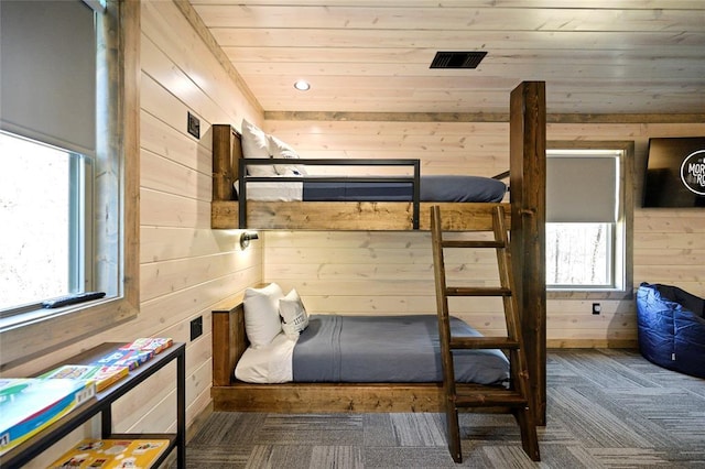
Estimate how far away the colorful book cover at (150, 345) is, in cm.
134.1
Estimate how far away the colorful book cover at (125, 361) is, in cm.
120.2
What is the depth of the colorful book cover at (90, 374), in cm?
106.2
